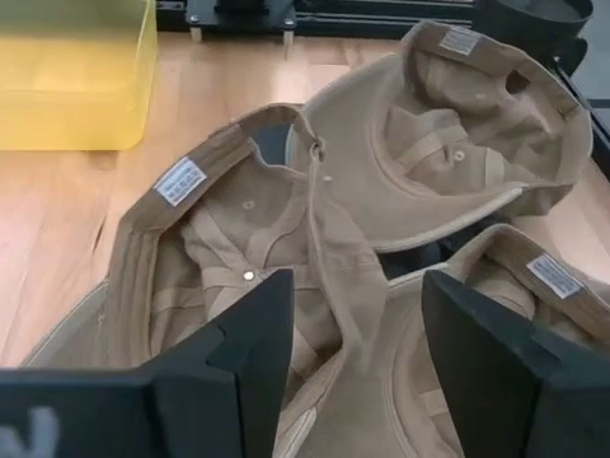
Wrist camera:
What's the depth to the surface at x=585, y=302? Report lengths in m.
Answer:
The camera is separated from the surface at x=585, y=302 by 0.251 m.
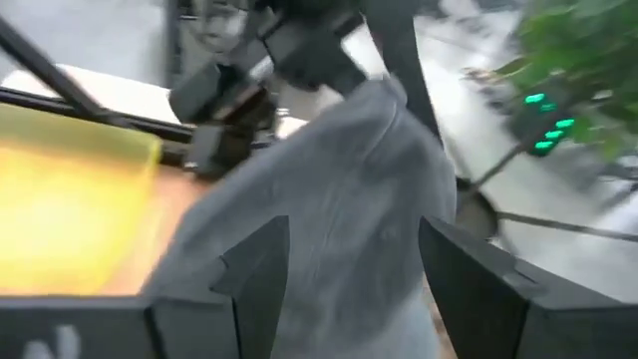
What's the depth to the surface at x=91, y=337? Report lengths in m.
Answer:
The camera is separated from the surface at x=91, y=337 by 0.035 m.
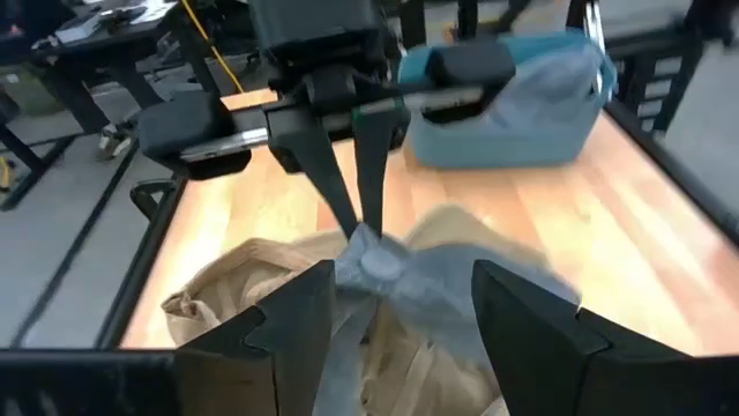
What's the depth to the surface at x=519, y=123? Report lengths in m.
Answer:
The camera is separated from the surface at x=519, y=123 by 0.483 m.
